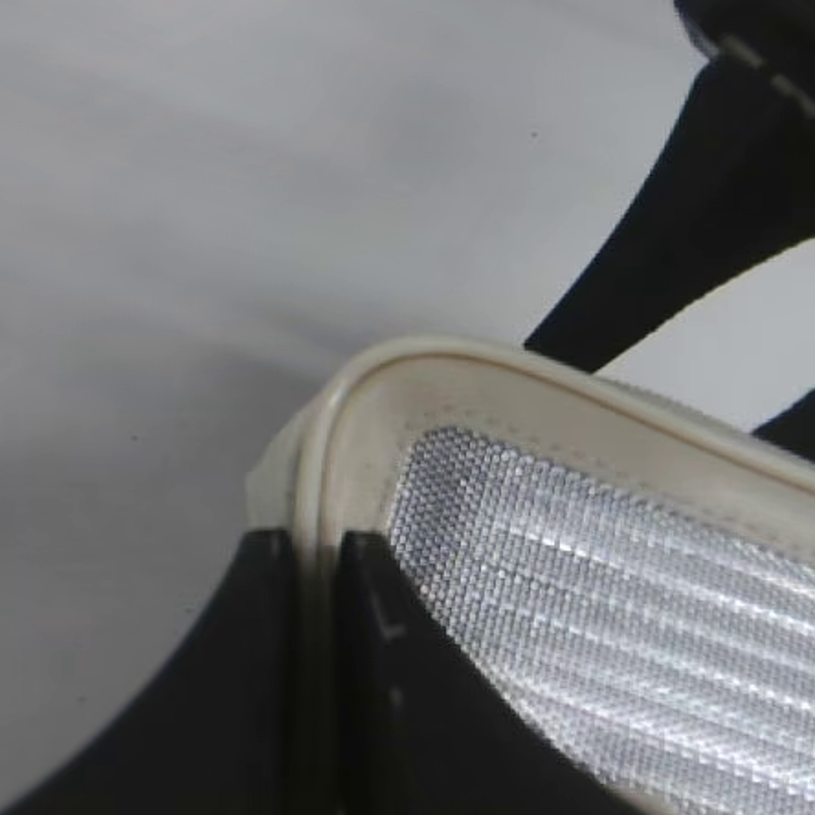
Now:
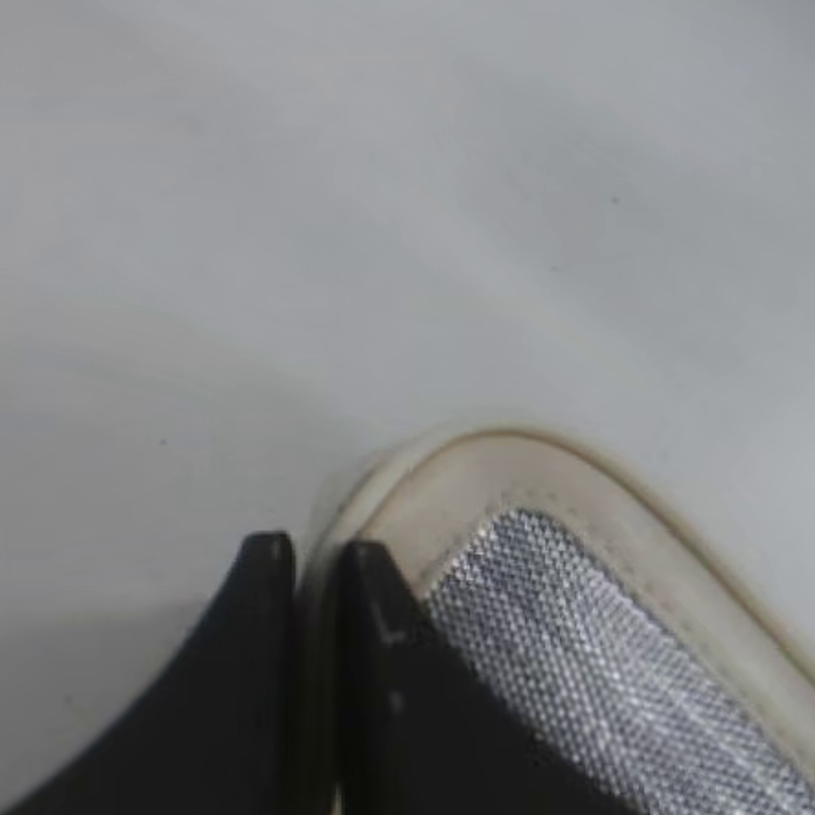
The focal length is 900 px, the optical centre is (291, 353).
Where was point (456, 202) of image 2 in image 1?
[376, 152]
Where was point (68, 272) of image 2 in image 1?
[11, 282]
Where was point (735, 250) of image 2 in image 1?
[650, 152]
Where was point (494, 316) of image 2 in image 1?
[431, 253]
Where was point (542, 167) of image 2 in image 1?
[454, 105]
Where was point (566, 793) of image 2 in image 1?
on the gripper
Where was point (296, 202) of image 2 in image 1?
[222, 178]
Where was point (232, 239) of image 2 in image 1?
[165, 223]
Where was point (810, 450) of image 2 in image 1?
[752, 327]
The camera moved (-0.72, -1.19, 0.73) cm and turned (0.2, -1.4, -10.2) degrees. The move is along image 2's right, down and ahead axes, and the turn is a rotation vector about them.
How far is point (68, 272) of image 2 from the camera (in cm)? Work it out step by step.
Same point in image 1: (11, 282)
Lens distortion: small
Corrected for the turn = (11, 282) rotated by (-0.2, 1.4, 10.2) degrees = (51, 239)
Disparity in y = 239 - 272 = -33 px
Pixels from centre = 239 - 353 = -114 px
Depth = (focal length * move down - pixels from centre * move ahead) / disparity = (900 * (-1.19) - (-114) * 0.73) / (-33) = (-1071 - (-83.22)) / (-33) = -987.78 / (-33) = 29.9 cm
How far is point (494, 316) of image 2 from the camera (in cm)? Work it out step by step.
Same point in image 1: (431, 253)
Lens distortion: small
Corrected for the turn = (431, 253) rotated by (-0.2, 1.4, 10.2) degrees = (469, 284)
Disparity in y = 284 - 316 = -32 px
Pixels from centre = 284 - 353 = -69 px
Depth = (focal length * move down - pixels from centre * move ahead) / disparity = (900 * (-1.19) - (-69) * 0.73) / (-32) = (-1071 - (-50.37)) / (-32) = -1020.63 / (-32) = 31.9 cm
